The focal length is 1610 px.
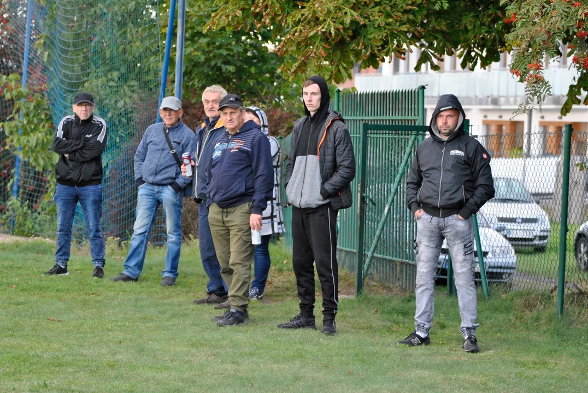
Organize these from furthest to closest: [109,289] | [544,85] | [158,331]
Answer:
[109,289]
[158,331]
[544,85]

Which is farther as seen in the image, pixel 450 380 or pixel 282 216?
pixel 282 216

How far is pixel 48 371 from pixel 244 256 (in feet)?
12.4

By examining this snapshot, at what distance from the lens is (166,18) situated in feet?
84.6

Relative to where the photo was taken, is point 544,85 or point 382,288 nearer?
point 544,85

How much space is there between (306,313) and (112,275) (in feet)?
17.8

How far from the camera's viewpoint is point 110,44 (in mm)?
24094

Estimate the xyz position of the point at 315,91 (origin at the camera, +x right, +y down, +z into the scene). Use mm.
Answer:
(175, -875, 13367)

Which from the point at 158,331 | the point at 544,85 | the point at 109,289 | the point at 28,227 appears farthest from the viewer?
the point at 28,227

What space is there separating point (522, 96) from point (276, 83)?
41446mm

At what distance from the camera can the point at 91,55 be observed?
24734 mm

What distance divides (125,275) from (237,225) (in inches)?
175

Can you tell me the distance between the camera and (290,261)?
21.5m

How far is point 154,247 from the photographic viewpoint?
79.7 ft

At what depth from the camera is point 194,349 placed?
39.7 feet

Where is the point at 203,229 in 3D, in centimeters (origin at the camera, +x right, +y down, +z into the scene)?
(-89, 33, 1581)

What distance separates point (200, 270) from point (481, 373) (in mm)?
9129

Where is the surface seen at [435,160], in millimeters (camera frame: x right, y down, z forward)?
(1101, -278, 12477)

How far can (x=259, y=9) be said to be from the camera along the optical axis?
1627cm

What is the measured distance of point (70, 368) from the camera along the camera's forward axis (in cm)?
1070

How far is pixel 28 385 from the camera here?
9852 millimetres

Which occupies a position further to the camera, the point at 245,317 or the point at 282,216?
the point at 282,216

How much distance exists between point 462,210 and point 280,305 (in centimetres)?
429
